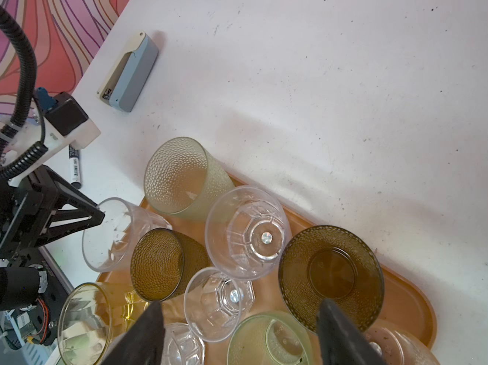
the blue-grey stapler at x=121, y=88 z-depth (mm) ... 466
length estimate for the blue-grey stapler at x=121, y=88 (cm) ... 14.2
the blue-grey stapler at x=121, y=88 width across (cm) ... 6.6
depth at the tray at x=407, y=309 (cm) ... 24.3
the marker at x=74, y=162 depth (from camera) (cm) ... 49.4
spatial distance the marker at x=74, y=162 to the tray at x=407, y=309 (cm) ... 56.9
